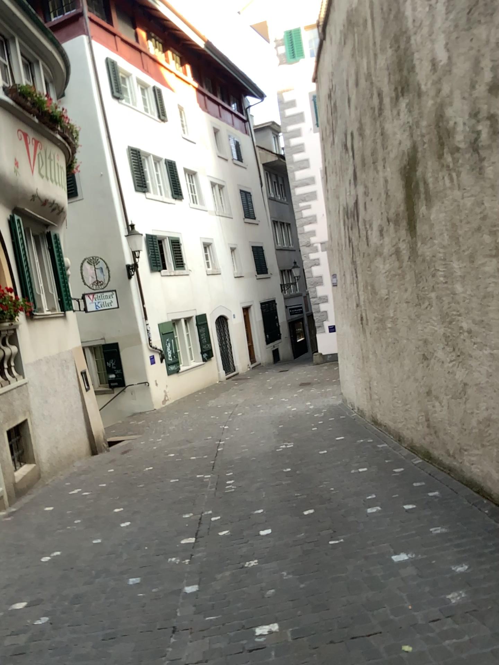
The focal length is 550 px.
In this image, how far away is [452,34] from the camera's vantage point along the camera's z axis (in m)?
3.63

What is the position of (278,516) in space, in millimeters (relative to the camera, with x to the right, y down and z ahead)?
(247, 1590, 4566)

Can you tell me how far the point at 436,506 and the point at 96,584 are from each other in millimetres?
2495

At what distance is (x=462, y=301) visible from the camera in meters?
4.10

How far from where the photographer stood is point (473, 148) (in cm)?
348

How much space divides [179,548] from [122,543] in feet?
2.07

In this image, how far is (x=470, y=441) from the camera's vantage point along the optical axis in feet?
13.9

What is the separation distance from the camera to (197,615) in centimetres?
302

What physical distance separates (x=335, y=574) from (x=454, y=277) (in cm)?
228

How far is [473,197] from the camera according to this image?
3.58 metres

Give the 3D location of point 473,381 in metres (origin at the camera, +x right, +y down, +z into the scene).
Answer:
(1.67, 0.42, 4.09)

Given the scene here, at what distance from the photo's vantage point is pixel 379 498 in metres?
4.53

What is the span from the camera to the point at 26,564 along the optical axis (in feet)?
14.3

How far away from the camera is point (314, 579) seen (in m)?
3.22

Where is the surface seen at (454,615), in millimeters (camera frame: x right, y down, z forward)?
(956, 1346, 2551)
